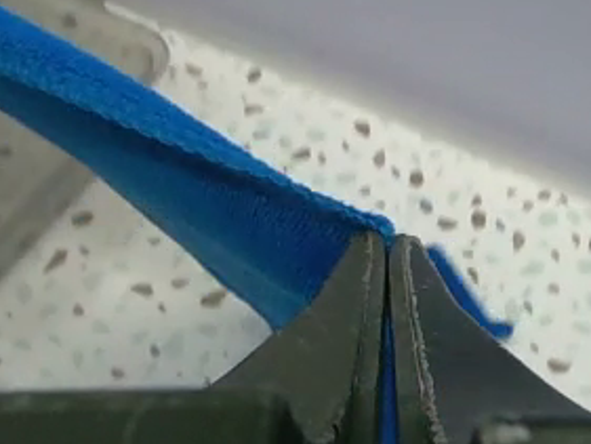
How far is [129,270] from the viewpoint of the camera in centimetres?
71.7

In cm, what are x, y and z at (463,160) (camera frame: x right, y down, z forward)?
(16.4, -5.9, 79.3)

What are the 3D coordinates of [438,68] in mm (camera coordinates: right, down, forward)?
(139, -150, 792)

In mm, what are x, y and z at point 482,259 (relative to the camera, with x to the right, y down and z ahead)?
(166, 34, 727)

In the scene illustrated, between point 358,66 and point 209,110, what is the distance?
0.519 feet

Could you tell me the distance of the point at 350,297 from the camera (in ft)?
0.359

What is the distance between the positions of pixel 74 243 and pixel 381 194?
271 millimetres

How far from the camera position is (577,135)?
766 millimetres

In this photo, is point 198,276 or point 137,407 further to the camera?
point 198,276

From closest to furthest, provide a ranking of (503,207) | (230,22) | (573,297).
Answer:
(573,297), (503,207), (230,22)

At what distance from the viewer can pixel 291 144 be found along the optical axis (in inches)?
31.46

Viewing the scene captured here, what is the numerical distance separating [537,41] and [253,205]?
0.607 meters

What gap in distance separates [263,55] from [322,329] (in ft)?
2.607

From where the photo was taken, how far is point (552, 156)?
79.1cm

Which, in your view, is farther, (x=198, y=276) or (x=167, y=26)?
(x=167, y=26)

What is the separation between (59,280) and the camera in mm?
709

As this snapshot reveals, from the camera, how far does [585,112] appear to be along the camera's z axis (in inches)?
29.13

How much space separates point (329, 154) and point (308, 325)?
69.8 cm

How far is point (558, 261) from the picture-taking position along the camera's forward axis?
0.727 meters

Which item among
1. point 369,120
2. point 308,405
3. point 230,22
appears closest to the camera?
point 308,405

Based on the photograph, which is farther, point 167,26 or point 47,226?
point 167,26

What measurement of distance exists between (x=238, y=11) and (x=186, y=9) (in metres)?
0.068

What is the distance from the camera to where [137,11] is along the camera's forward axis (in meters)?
0.913
